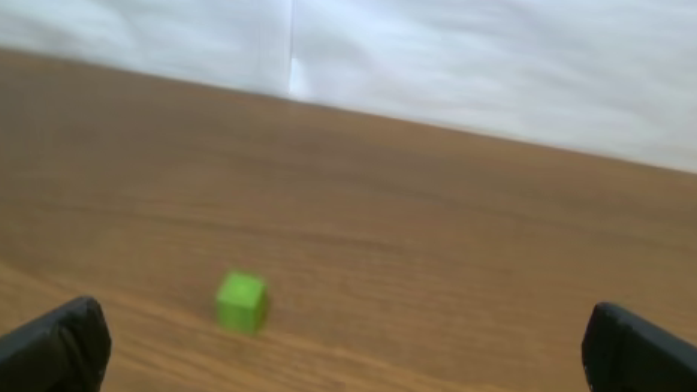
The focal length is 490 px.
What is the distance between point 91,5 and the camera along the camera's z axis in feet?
2.203

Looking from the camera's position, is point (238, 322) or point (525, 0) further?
point (525, 0)

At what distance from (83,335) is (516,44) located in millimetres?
581

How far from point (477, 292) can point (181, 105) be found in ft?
1.435

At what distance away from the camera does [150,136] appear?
0.550 m

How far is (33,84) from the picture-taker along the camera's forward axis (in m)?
0.636

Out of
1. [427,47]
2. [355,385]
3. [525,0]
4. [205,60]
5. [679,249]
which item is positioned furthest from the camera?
[205,60]

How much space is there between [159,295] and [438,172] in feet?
1.054

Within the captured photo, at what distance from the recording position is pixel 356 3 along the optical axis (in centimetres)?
58.9

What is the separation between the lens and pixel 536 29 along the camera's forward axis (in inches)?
22.02

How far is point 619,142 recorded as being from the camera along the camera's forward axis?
2.008ft

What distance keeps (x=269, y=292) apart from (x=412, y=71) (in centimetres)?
36.6

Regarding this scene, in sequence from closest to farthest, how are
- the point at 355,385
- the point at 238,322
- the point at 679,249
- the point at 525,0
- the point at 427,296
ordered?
1. the point at 355,385
2. the point at 238,322
3. the point at 427,296
4. the point at 679,249
5. the point at 525,0

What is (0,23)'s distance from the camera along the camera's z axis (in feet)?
2.361

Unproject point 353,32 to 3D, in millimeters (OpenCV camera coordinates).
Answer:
(7, -206, 608)

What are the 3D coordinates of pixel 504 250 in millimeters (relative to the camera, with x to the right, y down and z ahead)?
(141, 49, 445)

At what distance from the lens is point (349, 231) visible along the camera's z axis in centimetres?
44.4

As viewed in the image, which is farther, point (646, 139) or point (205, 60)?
point (205, 60)

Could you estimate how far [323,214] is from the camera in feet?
1.513

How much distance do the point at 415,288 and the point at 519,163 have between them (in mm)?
270

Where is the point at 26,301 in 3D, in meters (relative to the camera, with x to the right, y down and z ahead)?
(-0.223, 0.073, 0.338)

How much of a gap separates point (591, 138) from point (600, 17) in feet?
0.494

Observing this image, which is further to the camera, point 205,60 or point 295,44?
point 205,60
